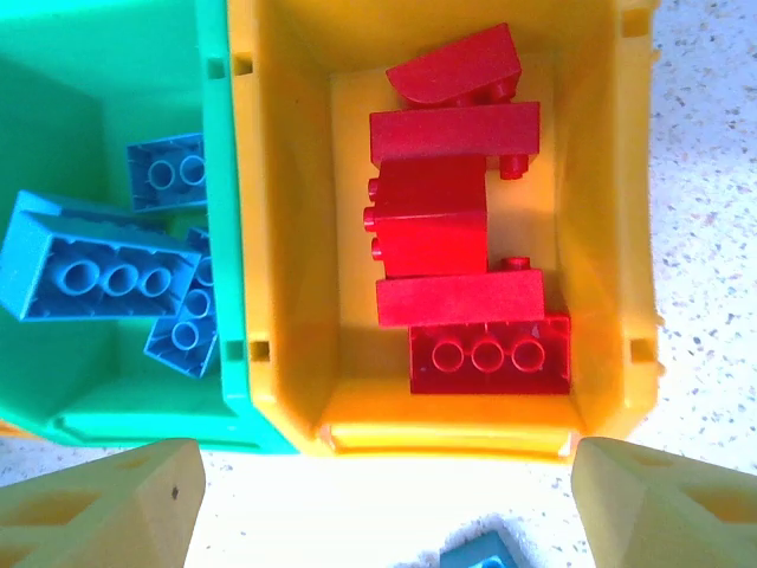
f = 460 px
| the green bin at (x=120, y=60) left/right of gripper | Left. |
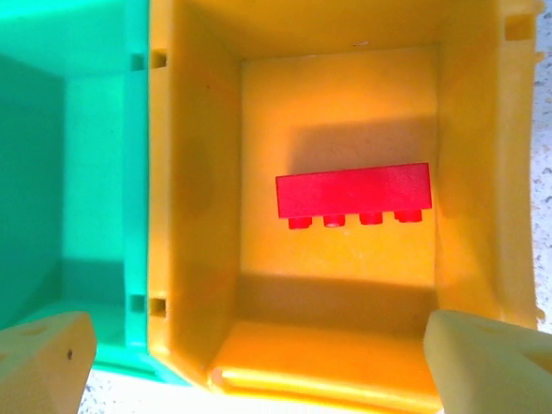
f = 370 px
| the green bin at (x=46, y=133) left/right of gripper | Left. |
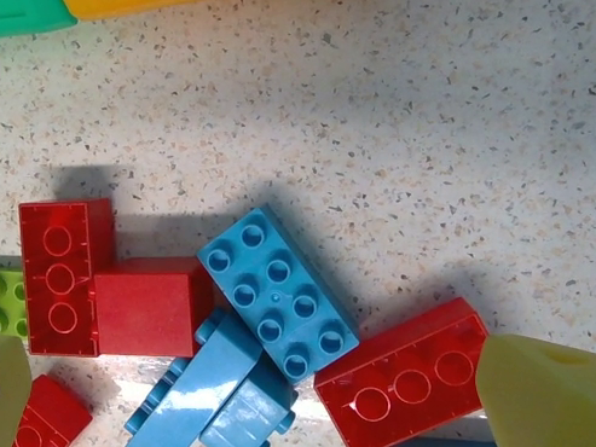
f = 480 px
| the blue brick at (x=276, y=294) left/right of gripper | Right. |
